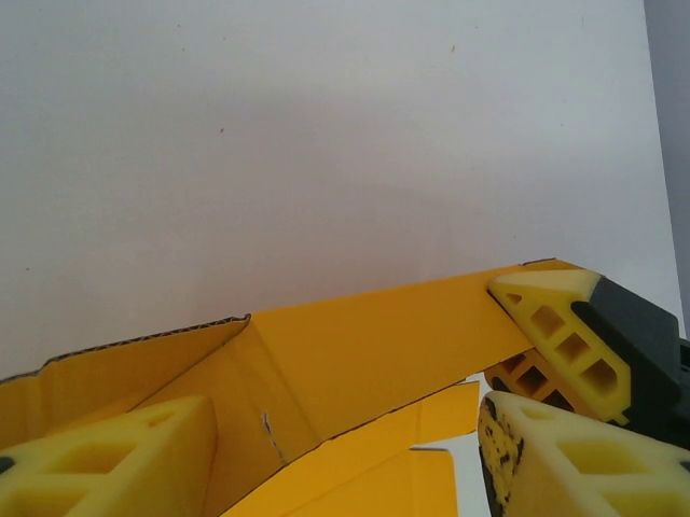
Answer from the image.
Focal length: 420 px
**Question:** What distance is the spot at (x=335, y=124) from the camera at? (Unit: m)
**Answer:** 0.241

**Question:** Can you tell me which is farther away, the spot at (x=424, y=67) or the spot at (x=133, y=261)?
**Answer:** spot at (x=424, y=67)

**Question:** Which lies at a shorter distance from the camera: the spot at (x=426, y=93) or the spot at (x=97, y=88)?
**Answer:** spot at (x=97, y=88)

**Question:** Compared with the spot at (x=290, y=264), is the spot at (x=686, y=284) closer to the camera?
**Answer:** No

**Question:** dist the spot at (x=335, y=124) to the spot at (x=426, y=93)? (Unit: m)
**Answer:** 0.082

**Question:** Judging from the image, how far is the spot at (x=686, y=284) from the spot at (x=424, y=67)? (Unit: m)
**Answer:** 0.507

